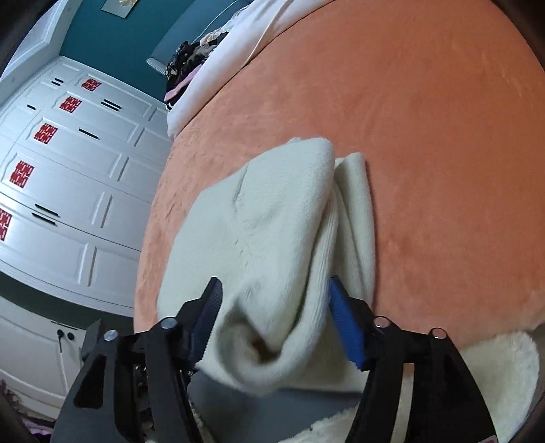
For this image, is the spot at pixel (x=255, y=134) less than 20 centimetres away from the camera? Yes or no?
No

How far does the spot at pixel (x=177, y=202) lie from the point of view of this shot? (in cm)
53.8 centimetres

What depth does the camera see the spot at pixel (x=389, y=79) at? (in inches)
7.2 inches

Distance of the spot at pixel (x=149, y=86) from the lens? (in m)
1.483 metres

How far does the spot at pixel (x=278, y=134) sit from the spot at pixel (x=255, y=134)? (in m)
0.073 metres

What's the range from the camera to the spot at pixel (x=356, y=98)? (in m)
0.211 metres

